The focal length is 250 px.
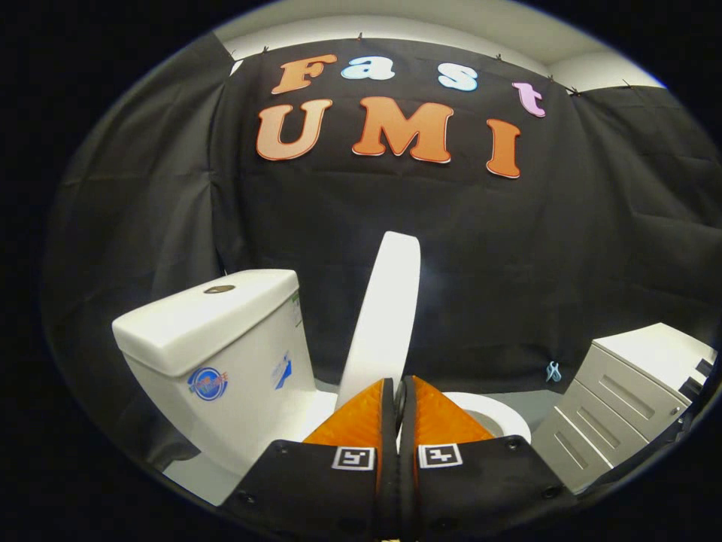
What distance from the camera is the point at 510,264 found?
0.953 meters

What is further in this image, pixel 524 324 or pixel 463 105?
pixel 524 324

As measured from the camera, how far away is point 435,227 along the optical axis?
0.953 meters

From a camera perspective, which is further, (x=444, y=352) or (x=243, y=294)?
(x=444, y=352)

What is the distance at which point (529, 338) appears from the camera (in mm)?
1021

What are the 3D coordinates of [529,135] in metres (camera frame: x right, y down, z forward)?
(0.753, -0.761, 0.791)

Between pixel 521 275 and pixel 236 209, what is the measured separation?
1.371m

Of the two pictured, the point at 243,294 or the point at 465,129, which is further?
the point at 465,129

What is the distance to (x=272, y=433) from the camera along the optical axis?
0.992 feet

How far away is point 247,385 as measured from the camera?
0.275m

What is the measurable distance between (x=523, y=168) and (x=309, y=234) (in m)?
1.013

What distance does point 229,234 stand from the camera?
3.405ft

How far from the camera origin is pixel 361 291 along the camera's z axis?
3.467 ft

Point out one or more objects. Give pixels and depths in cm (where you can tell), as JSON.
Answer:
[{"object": "white seat ring", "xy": [492, 414]}, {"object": "tank", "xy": [210, 339], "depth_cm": 21.5}, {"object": "grey drawer cabinet", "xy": [623, 392]}, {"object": "white toilet lid", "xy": [386, 317]}, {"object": "round flush button", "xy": [219, 289], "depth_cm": 33.0}]

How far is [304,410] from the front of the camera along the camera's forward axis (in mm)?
460

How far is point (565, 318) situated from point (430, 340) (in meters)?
0.781

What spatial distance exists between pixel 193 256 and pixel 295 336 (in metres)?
0.733

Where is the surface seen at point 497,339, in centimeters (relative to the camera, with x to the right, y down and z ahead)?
(66.7, 38.8, 104.2)
